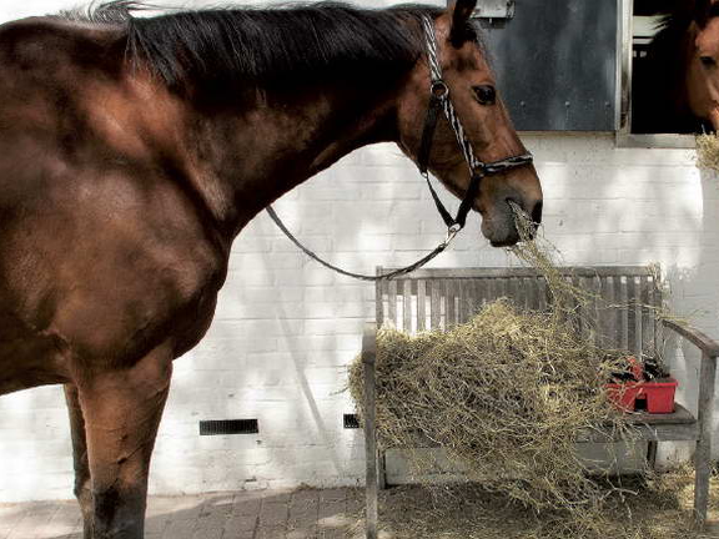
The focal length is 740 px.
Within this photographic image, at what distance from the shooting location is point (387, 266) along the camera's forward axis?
12.8 feet

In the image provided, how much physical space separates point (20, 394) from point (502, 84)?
9.71 feet

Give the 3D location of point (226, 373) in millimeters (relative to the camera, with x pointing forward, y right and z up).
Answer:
(3988, -696, -554)

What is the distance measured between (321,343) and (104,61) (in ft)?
6.57

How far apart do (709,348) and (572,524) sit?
1.01 metres

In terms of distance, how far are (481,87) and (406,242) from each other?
5.06 ft

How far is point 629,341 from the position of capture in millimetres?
3812

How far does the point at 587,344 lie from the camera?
3.28m

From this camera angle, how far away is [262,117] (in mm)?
2433

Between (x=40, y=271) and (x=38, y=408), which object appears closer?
(x=40, y=271)

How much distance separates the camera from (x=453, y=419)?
3039 mm

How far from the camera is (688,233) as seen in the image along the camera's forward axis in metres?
3.90

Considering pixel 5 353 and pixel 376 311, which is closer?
pixel 5 353

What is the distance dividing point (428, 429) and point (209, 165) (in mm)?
1451

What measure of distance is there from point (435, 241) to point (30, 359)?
2144mm

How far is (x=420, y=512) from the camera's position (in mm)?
3599

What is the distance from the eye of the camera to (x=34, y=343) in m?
2.29

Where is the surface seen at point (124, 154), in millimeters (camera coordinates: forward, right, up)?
(2248, -682, 337)

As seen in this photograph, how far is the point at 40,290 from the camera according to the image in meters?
2.19

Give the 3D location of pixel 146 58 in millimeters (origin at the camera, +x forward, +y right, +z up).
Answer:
(2365, -648, 651)

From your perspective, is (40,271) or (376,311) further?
(376,311)
